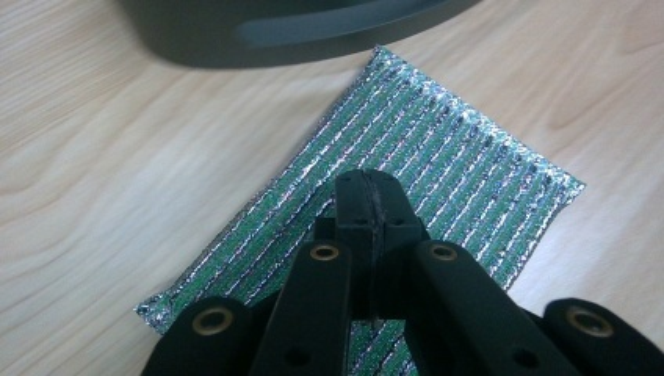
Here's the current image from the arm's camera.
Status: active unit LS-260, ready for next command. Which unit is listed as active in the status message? LS-260
Quick one: depth of the green scouring cloth at (439, 149) (inches)? 4.8 inches
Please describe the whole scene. A black gripper with brass-coloured ringed joints reaches in from the bottom of the view, with its fingers together. Beneath it is a green pad with shiny silver stripes, lying at an angle on a pale wood-grain surface. Part of a dark, rounded object is visible at the top.
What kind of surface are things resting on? A light wood-grain surface
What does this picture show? A dark robot gripper is positioned over a green and silver striped scouring pad on a light wood-grain surface.
